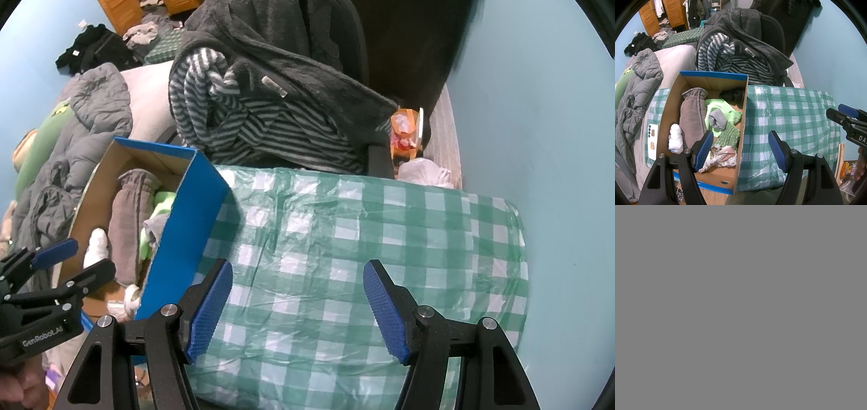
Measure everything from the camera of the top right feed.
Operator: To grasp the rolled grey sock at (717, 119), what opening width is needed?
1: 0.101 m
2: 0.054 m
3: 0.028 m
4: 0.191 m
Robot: 2
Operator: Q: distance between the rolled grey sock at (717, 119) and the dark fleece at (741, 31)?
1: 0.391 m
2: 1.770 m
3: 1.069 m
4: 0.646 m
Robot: 1
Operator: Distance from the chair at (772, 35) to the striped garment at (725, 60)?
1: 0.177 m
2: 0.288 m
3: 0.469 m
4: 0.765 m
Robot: 2
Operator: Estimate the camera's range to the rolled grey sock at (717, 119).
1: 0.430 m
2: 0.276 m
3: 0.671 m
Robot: 2
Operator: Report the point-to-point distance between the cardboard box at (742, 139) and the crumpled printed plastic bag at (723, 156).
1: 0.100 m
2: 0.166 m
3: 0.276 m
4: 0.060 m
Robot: 1
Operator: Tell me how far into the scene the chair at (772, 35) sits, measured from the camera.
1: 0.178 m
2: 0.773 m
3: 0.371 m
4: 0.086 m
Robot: 3
